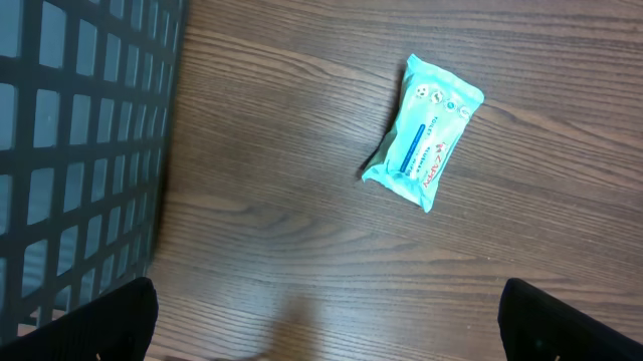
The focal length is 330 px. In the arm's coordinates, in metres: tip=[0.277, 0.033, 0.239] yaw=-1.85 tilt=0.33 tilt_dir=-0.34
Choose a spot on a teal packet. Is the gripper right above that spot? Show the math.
Teal packet: at (422, 132)
Spot straight below the gripper: (317, 183)
Gap right in the picture: about 0.098 m
Gap up in the picture: about 0.053 m
Picture right, in the arm's axes = (cos(yaw), sin(yaw)) = (cos(-1.85), sin(-1.85)) = (-0.276, -0.961)
Picture up, in the arm's axes = (-sin(yaw), cos(yaw)) = (0.961, -0.276)
Move = gap right * picture right + gap up * picture up = 0.098 * (-0.276, -0.961) + 0.053 * (0.961, -0.276) = (0.024, -0.109) m
New position = tip + move = (0.277, 0.033) + (0.024, -0.109) = (0.301, -0.076) m
Distance to move = sqrt(0.024^2 + (-0.109)^2) = 0.112 m
Lined up (within 0.02 m)? 0.112 >= 0.02, so no
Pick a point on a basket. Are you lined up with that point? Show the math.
Basket: at (81, 150)
Spot straight below the gripper: (317, 183)
Gap right in the picture: about -0.130 m
Gap up in the picture: about 0.039 m
Picture right, in the arm's axes = (cos(yaw), sin(yaw)) = (cos(-1.85), sin(-1.85)) = (-0.276, -0.961)
Picture up, in the arm's axes = (-sin(yaw), cos(yaw)) = (0.961, -0.276)
Move = gap right * picture right + gap up * picture up = -0.130 * (-0.276, -0.961) + 0.039 * (0.961, -0.276) = (0.073, 0.114) m
New position = tip + move = (0.277, 0.033) + (0.073, 0.114) = (0.350, 0.147) m
Distance to move = sqrt(0.073^2 + 0.114^2) = 0.135 m
Lined up (within 0.02 m)? 0.135 >= 0.02, so no
